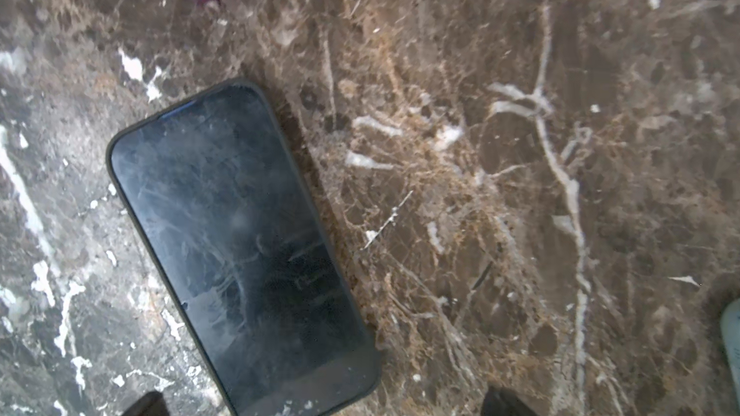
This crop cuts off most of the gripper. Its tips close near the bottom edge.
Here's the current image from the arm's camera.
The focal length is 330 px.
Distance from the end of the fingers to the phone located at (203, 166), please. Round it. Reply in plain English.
The gap from the gripper tips to the phone located at (203, 166) is around 0.10 m.

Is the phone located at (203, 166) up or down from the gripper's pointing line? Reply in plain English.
In the gripper's own frame, pointing straight at the phone located at (203, 166) requires the gripper to move up.

